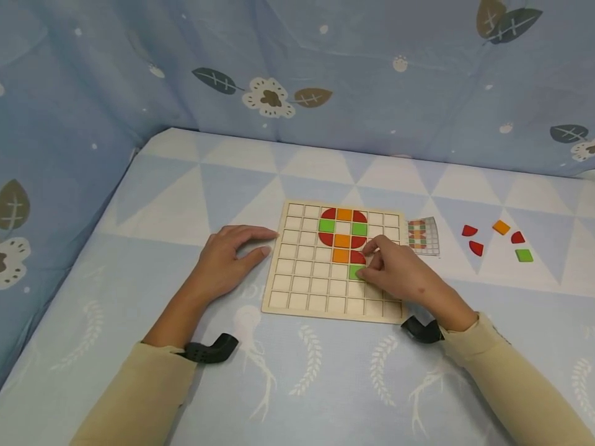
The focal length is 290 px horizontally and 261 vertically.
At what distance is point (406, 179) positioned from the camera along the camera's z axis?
58.2cm

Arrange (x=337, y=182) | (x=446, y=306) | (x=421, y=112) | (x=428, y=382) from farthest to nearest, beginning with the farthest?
(x=337, y=182) → (x=421, y=112) → (x=428, y=382) → (x=446, y=306)

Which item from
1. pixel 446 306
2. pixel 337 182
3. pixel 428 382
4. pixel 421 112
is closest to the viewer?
pixel 446 306

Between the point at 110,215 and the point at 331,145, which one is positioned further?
the point at 331,145

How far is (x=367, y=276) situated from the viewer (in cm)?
43.2

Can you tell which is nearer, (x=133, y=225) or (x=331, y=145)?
(x=133, y=225)

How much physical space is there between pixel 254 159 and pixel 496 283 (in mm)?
513

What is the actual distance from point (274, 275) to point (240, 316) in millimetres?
80

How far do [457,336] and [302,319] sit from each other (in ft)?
0.708

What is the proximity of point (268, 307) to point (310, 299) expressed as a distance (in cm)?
6.4

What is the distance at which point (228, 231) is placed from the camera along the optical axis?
18.51 inches

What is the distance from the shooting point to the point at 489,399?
1.085 feet

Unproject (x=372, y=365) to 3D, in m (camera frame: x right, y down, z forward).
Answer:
(0.106, 0.224, 0.403)

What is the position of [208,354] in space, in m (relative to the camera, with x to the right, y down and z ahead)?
(-0.111, 0.184, 0.389)

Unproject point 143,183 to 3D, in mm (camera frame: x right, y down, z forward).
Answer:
(-272, -77, 567)

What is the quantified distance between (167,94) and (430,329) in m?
0.619

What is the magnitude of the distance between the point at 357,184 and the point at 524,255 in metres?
0.341

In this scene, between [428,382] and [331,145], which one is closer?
[428,382]

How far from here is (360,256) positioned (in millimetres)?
483

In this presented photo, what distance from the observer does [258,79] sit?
0.497 meters

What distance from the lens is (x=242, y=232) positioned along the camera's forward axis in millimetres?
461

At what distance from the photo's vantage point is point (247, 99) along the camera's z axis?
0.527 m

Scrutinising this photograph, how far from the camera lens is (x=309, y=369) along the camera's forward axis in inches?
15.94
